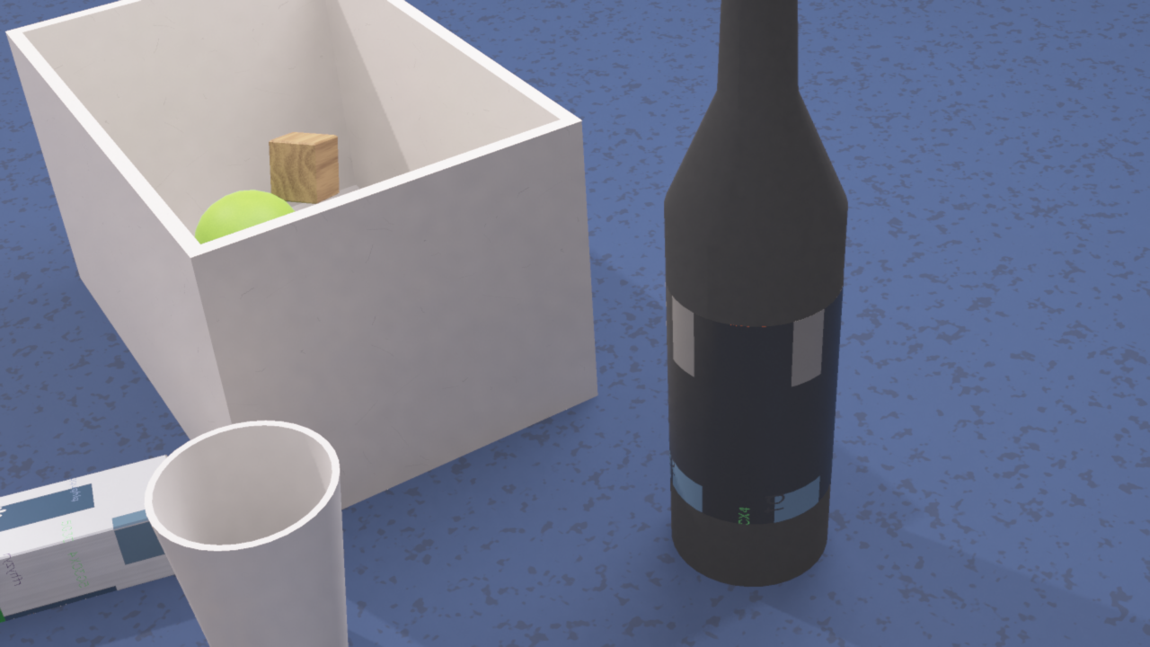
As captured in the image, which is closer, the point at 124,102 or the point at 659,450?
the point at 659,450

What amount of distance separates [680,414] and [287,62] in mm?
423

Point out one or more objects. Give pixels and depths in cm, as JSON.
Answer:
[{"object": "block", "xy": [304, 167], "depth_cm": 82.1}]

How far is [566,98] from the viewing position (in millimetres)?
1101

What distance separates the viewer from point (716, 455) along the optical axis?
63.9 centimetres

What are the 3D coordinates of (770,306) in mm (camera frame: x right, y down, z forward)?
(79, -7, 587)

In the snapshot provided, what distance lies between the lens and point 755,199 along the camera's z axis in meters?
0.568

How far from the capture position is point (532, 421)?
0.785 meters

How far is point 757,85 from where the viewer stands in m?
0.555

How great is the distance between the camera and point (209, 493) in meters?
0.633

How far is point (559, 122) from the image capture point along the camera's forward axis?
2.313 feet

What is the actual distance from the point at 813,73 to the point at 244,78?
43.8 centimetres

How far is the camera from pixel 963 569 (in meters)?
0.682

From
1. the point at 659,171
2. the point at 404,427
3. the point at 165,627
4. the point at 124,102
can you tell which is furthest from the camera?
the point at 659,171

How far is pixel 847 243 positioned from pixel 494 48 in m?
0.395

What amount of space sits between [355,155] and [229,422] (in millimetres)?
344

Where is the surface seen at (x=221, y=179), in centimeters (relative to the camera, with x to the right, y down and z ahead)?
(-23.0, -9.4, 94.6)

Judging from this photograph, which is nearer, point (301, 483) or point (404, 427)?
point (301, 483)
